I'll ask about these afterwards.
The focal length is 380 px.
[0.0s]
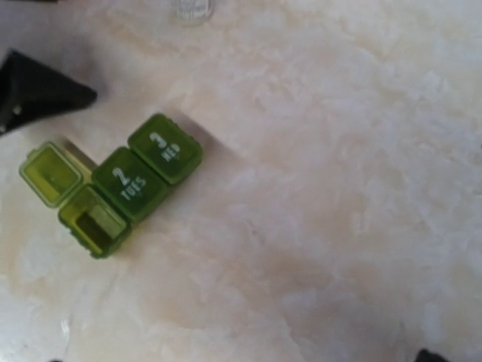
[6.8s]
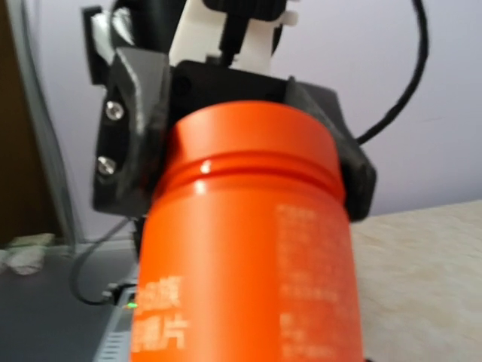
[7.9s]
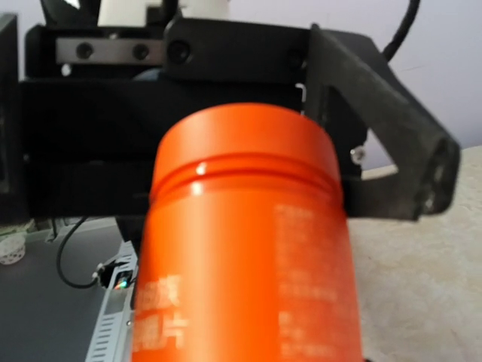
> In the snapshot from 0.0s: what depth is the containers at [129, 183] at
about 21.3 centimetres
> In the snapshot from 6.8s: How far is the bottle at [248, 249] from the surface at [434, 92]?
about 78.8 centimetres
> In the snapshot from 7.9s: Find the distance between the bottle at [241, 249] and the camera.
about 6.8 centimetres
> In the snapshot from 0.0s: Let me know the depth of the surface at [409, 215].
about 24.3 centimetres
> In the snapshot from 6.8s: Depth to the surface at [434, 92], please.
about 72.0 centimetres
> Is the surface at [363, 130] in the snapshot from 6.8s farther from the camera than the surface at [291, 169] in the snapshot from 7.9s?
yep
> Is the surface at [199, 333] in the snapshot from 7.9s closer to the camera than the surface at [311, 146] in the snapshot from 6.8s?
yep
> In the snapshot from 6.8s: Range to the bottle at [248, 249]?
about 6.8 centimetres
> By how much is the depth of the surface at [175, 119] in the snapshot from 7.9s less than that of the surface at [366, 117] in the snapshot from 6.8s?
60.6 centimetres
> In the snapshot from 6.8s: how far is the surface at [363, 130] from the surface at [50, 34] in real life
about 64.3 centimetres
